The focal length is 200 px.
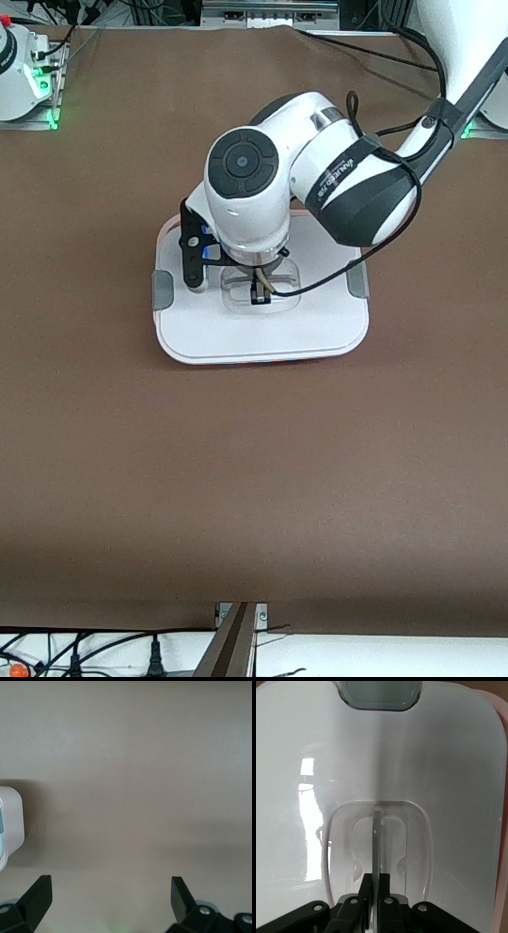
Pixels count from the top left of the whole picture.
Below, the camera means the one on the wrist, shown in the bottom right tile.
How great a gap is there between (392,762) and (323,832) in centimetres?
9.5

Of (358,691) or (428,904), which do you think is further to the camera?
(358,691)

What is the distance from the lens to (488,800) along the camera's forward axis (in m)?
0.201

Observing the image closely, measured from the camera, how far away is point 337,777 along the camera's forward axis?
192 mm

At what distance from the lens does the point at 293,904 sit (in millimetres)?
208

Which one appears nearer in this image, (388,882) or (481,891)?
(388,882)

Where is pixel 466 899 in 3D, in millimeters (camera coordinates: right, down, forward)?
(93, 102, 219)

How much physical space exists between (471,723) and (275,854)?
0.737 feet

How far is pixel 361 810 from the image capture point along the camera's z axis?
0.652 ft

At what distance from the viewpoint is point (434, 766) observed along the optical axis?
0.631 ft

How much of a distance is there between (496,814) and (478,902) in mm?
101

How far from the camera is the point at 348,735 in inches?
7.23

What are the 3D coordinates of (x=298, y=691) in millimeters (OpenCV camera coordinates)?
(-70, -98, 174)

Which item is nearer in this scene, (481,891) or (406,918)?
(406,918)

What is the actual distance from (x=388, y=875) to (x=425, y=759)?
11.0 cm

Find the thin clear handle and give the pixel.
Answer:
(378, 833)

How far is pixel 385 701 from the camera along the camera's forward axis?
17.7cm

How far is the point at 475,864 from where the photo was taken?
0.213 metres
